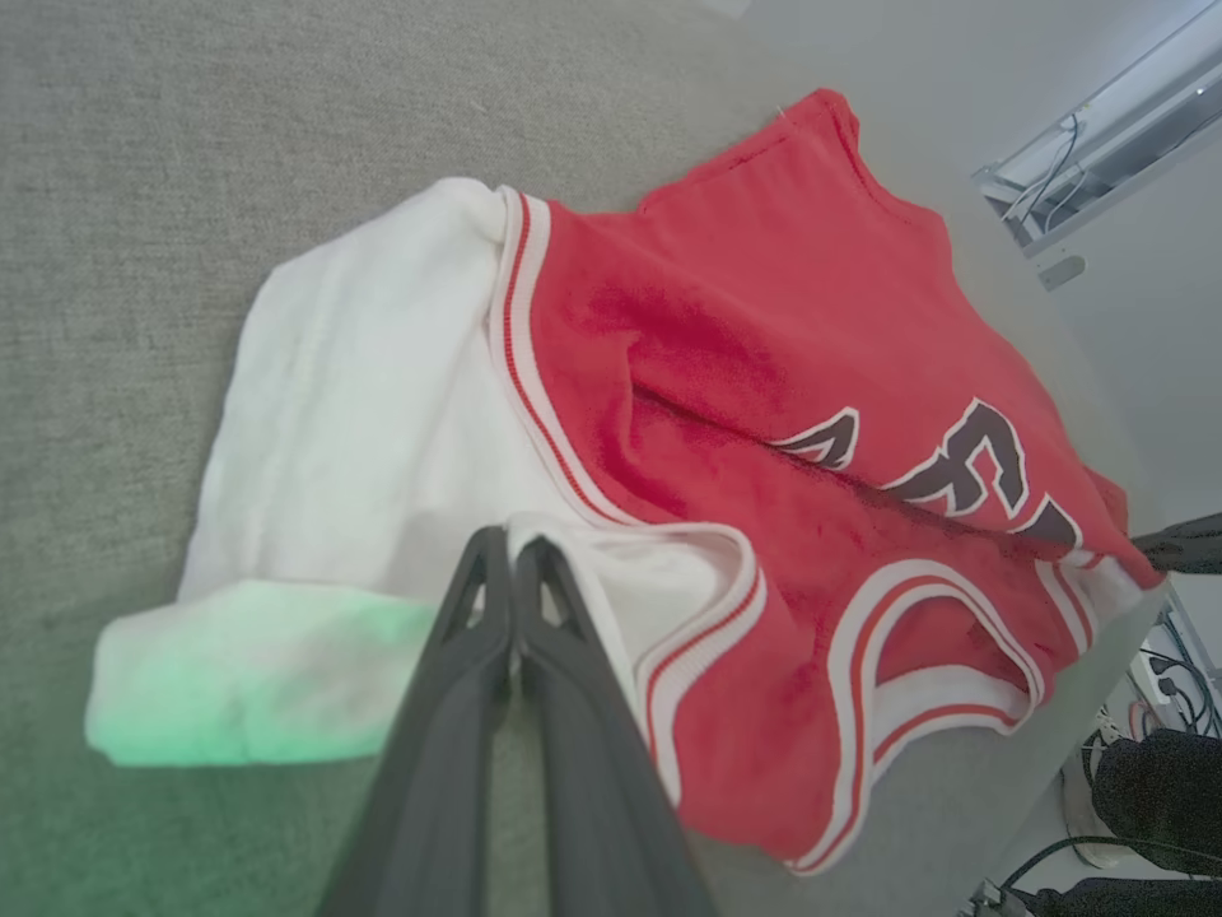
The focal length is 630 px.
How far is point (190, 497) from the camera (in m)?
0.113
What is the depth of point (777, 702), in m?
0.157
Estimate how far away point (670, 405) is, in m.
0.175
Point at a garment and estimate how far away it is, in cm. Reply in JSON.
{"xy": [696, 383], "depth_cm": 17.4}
